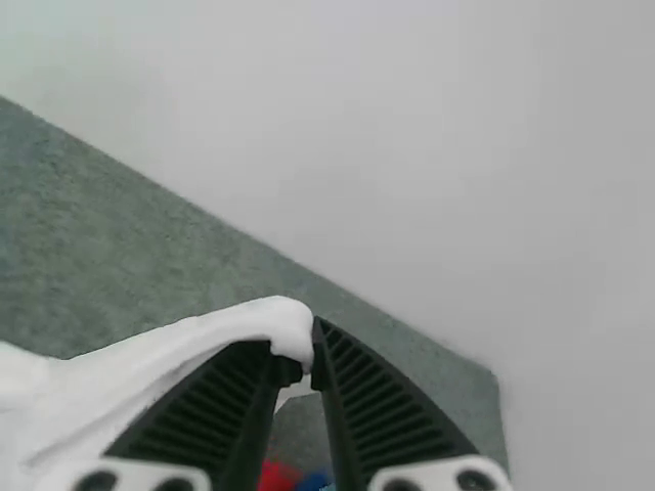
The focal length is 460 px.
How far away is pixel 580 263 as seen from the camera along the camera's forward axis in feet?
1.740

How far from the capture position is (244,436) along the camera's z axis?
8.9 centimetres

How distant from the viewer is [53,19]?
41.5 cm

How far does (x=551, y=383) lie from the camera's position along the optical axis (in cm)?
59.9

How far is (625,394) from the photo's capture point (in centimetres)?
50.9

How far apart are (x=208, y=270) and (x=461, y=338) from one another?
1.194 ft

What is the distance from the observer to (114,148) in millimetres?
498

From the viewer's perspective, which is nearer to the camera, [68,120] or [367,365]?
[367,365]

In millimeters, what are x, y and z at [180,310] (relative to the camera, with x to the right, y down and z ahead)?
(-150, 61, 440)

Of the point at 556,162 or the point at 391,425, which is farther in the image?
the point at 556,162

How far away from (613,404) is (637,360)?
0.056 metres

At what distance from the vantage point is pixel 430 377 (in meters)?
0.593

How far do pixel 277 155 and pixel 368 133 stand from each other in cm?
9.9

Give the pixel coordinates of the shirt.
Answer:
(154,357)

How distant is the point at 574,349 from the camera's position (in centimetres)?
58.9

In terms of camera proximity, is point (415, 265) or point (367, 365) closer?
point (367, 365)

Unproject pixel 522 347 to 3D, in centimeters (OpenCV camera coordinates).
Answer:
(25.5, 13.9, 63.8)

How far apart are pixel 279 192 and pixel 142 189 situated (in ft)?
0.477
